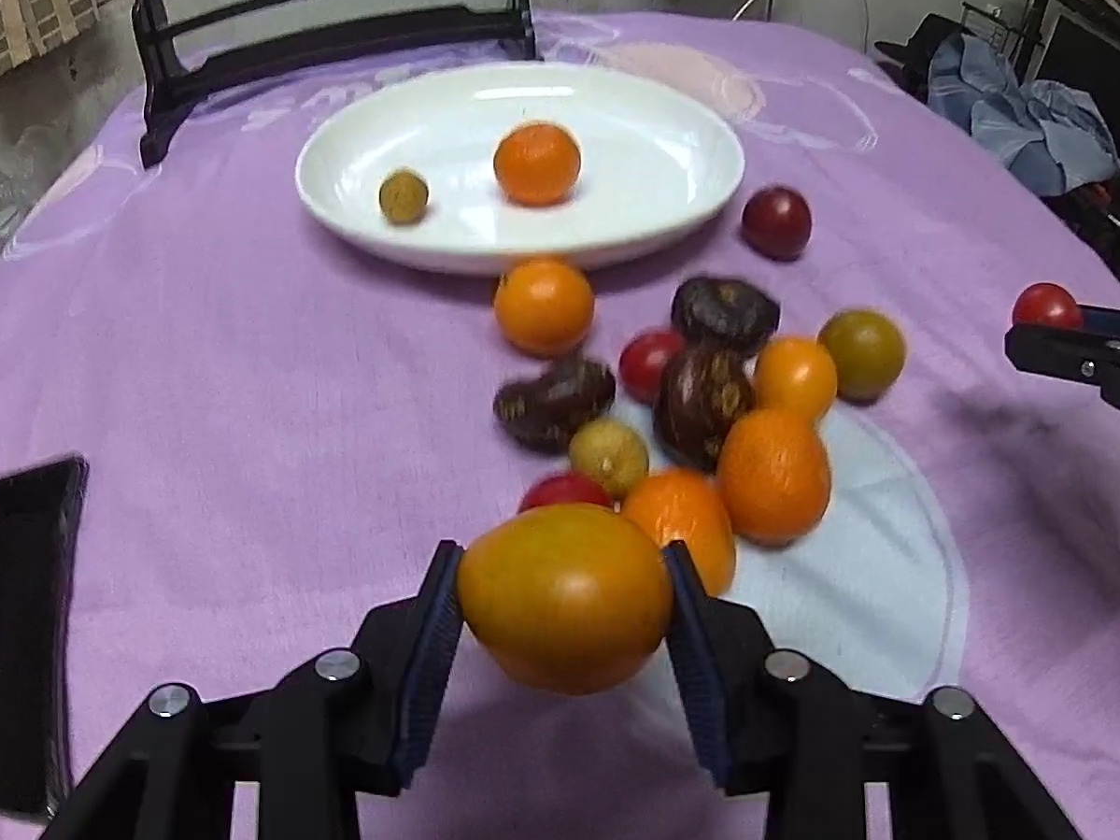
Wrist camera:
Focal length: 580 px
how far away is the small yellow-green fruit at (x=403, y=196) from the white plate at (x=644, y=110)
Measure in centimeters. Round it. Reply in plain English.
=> Taking depth into account, the white plate at (x=644, y=110) and the small yellow-green fruit at (x=403, y=196) are 19cm apart.
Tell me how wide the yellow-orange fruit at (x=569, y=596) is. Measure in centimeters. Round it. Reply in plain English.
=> The width of the yellow-orange fruit at (x=569, y=596) is 4cm.
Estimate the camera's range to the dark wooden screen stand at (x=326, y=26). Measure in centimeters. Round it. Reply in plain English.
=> The camera is separated from the dark wooden screen stand at (x=326, y=26) by 40cm.
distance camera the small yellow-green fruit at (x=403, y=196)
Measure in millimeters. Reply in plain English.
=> Seen from the camera, the small yellow-green fruit at (x=403, y=196) lies at a depth of 266mm.
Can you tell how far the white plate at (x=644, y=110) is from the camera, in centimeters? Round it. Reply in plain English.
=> From where the picture was taken, the white plate at (x=644, y=110) is about 36cm away.
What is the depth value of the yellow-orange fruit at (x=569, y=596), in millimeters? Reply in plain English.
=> The yellow-orange fruit at (x=569, y=596) has a depth from the camera of 92mm.
